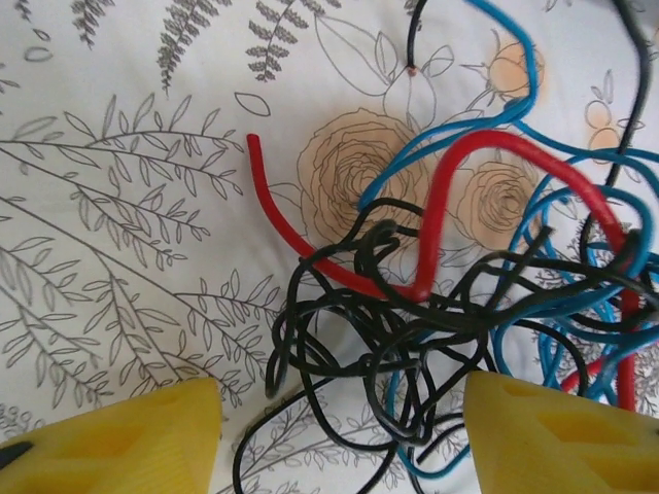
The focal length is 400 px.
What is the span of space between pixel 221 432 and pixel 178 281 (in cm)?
4.0

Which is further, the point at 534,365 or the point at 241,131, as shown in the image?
the point at 534,365

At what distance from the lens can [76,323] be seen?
0.298 feet

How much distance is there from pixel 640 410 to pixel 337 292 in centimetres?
12.0

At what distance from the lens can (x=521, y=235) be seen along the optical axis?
118 mm

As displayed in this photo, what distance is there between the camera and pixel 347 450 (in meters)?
0.11

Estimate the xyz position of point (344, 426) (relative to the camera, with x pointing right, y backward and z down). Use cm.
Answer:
(0.3, -10.9, 4.9)

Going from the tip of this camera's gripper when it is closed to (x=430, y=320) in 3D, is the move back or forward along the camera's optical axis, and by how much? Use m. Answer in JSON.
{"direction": "back", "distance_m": 0.019}

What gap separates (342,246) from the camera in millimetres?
100

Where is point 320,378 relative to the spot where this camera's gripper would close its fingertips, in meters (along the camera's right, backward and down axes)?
(-0.005, -0.012, 0.000)

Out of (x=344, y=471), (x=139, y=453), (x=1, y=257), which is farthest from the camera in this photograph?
(x=344, y=471)

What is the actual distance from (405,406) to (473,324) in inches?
1.77

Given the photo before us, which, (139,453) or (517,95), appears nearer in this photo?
(139,453)

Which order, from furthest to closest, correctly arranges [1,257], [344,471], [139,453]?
1. [344,471]
2. [1,257]
3. [139,453]

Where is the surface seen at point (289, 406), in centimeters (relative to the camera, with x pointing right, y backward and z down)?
(-1.1, -10.4, 4.1)

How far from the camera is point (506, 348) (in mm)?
121

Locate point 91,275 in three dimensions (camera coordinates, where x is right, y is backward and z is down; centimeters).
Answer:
(-5.5, -9.1, 0.6)

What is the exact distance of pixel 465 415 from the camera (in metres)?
0.09

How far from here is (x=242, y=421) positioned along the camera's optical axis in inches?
4.00

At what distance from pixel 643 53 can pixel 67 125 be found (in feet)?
0.55

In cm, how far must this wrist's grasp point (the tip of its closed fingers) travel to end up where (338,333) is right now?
1.7

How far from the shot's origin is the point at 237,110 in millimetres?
97

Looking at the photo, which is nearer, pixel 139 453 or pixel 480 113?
pixel 139 453

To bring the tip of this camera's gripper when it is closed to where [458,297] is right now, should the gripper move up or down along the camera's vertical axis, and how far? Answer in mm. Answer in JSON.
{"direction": "up", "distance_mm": 21}

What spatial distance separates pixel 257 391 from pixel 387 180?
2.55 inches

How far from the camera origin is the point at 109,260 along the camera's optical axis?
9.2 cm

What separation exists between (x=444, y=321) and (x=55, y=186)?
8.8cm
